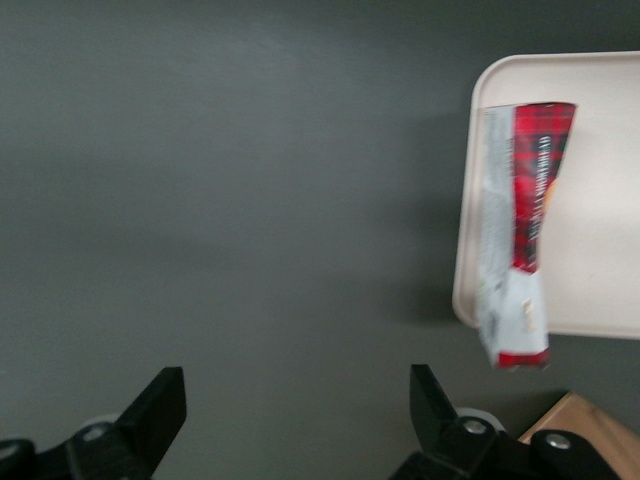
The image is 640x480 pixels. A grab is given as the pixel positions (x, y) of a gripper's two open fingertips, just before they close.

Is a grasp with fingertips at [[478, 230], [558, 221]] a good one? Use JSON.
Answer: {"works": true}

